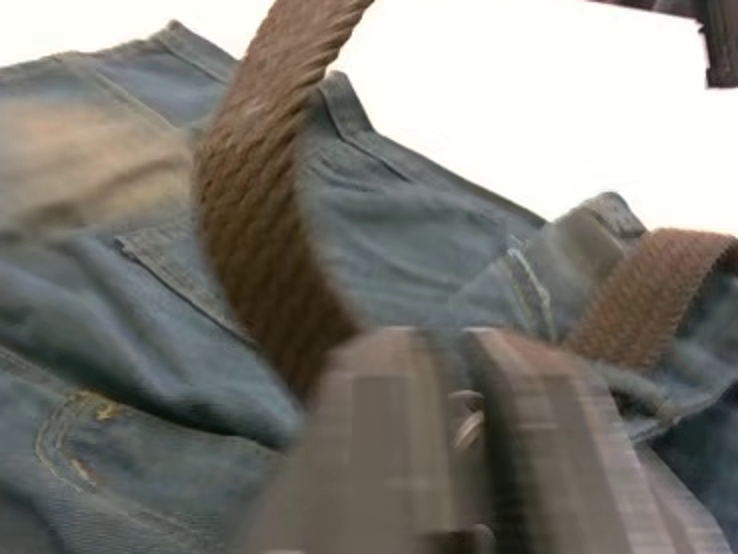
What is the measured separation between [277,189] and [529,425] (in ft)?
0.222

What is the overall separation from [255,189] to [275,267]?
0.014 meters

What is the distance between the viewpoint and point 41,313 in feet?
0.930

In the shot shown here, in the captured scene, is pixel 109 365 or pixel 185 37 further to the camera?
pixel 185 37

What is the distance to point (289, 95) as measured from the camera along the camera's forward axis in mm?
134

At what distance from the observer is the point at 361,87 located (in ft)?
1.696

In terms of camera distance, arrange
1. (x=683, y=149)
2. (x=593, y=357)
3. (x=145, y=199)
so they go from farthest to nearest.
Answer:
(x=683, y=149)
(x=145, y=199)
(x=593, y=357)

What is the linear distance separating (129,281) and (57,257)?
0.115 ft

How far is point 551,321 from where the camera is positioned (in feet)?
0.954

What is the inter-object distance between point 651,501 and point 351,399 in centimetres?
2.8

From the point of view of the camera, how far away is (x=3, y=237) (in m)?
0.332

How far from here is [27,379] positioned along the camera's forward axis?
262 mm

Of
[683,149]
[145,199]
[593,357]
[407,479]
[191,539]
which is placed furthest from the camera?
[683,149]

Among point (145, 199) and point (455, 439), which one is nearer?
point (455, 439)

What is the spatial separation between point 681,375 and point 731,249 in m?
0.065

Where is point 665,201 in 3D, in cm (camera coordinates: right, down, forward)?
(15.9, -4.1, 42.3)

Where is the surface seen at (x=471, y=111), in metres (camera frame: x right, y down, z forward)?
(0.063, -0.103, 0.499)

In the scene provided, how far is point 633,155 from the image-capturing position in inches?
18.37

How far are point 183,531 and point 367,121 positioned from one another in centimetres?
28.8

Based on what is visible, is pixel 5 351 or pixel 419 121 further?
pixel 419 121

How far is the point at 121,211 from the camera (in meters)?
0.364

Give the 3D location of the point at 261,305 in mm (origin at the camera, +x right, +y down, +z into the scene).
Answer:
(-16, 4, 120)

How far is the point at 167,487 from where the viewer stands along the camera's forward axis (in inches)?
8.91
